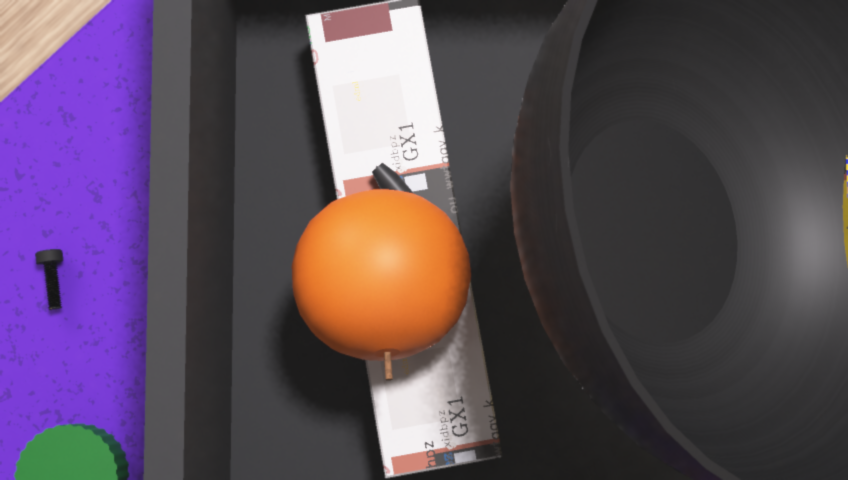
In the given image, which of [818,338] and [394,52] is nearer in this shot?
[818,338]

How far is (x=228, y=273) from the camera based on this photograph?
57.9 centimetres

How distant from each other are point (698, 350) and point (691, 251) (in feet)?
0.12

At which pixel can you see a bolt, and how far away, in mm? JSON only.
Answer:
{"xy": [51, 275], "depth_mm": 588}

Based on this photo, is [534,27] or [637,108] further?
[534,27]

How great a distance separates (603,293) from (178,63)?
0.546 ft

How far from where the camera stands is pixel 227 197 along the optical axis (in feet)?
1.89

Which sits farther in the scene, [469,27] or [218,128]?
[469,27]

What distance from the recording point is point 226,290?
573mm

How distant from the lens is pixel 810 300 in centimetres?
50.7

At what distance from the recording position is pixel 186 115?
48.2 cm

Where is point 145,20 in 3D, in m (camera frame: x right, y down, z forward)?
(-0.122, -0.096, 0.609)

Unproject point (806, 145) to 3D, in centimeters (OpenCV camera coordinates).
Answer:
(14.1, -3.5, 51.4)

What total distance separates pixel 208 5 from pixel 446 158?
4.37 inches

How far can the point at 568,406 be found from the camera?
587 mm

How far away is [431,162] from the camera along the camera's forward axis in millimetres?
559

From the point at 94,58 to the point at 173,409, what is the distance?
201 mm

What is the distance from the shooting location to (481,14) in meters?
0.61
